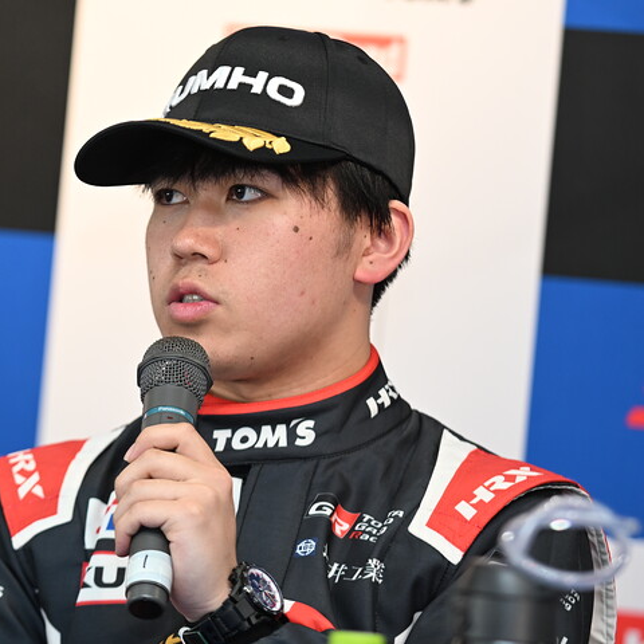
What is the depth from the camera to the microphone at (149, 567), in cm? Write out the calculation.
Edges: (174, 336), (158, 617)
True size across the view ≈ 18.4 cm
Apparent size = √((174 − 158)² + (617 − 336)²) = 281 px
Focal length ≈ 4660 px
Depth = focal length × true size ÷ apparent size = 4660 × 18.4 ÷ 281 = 305.1 cm
